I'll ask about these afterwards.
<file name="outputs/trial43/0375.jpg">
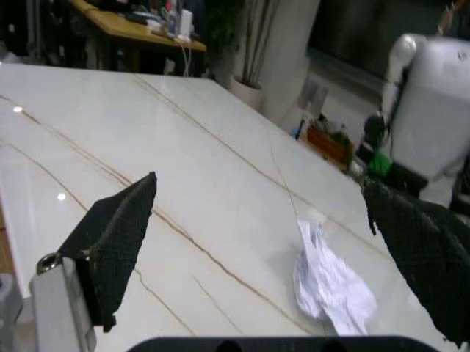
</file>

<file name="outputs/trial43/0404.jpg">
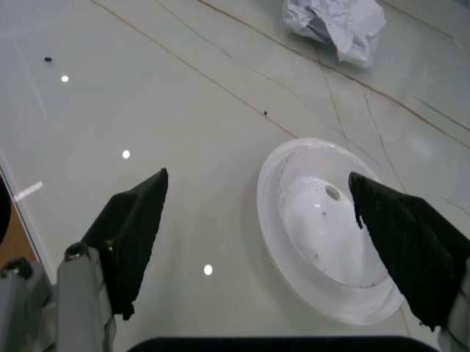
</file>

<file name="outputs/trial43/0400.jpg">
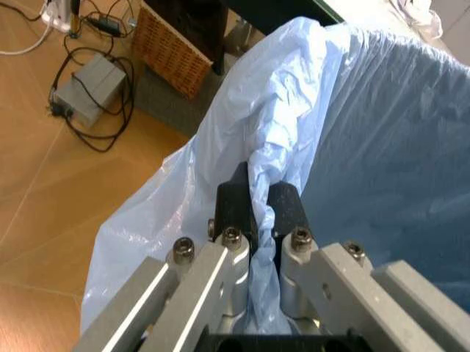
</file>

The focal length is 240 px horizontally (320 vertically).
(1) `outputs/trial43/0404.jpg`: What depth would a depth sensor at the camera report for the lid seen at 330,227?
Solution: 154mm
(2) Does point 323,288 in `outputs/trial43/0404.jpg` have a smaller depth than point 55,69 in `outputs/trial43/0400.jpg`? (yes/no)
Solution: Yes
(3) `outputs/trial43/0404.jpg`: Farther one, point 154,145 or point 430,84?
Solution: Point 430,84
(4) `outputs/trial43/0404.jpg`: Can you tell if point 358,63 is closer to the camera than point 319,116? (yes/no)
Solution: No
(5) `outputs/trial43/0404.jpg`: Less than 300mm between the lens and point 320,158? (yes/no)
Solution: Yes
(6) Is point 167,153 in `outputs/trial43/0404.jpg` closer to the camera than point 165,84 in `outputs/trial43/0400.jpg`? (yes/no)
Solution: Yes
